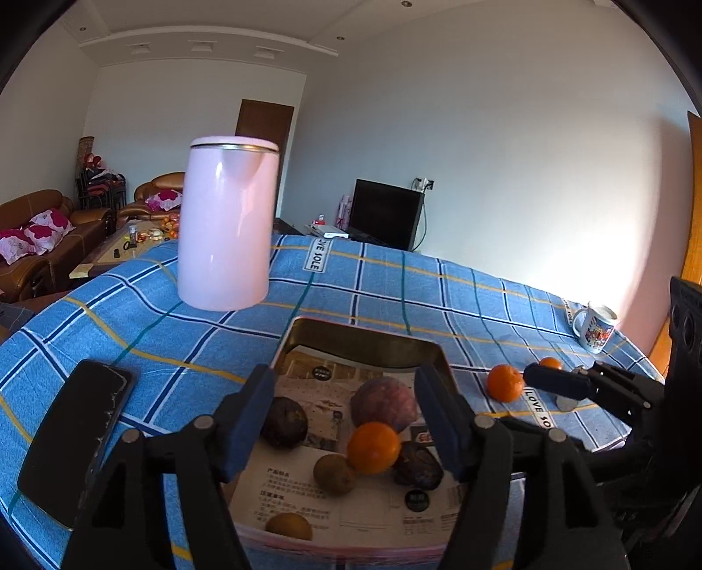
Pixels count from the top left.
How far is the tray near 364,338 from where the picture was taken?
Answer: Estimated at 26.3 centimetres.
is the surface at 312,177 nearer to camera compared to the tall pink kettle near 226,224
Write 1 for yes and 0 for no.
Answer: 0
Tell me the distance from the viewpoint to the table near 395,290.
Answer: Estimated at 45.5 centimetres.
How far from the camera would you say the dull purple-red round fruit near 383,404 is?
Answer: Around 17.6 centimetres.
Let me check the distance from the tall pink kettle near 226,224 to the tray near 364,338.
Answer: roughly 20.3 centimetres
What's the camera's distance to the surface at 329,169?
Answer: The surface at 329,169 sits about 286.5 centimetres away.
